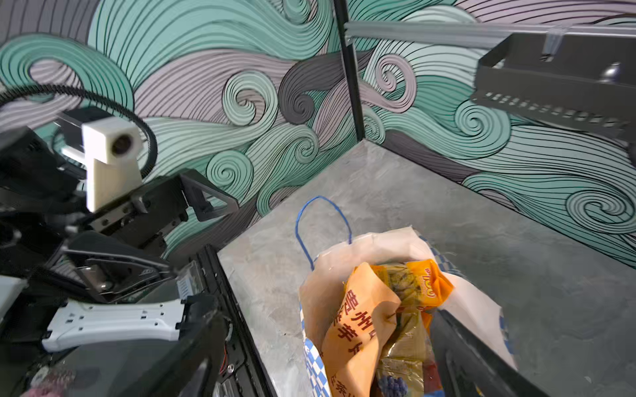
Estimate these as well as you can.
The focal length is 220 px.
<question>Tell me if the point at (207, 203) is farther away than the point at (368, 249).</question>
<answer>Nope.</answer>
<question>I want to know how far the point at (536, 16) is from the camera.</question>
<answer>From the viewpoint of this photo, the point at (536, 16) is 38.5 centimetres away.</answer>
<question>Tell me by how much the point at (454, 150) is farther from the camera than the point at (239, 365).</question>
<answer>Taking the point at (239, 365) as the reference, the point at (454, 150) is farther away by 15.2 centimetres.</answer>
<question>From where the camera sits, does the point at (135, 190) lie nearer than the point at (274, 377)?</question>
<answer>Yep.</answer>
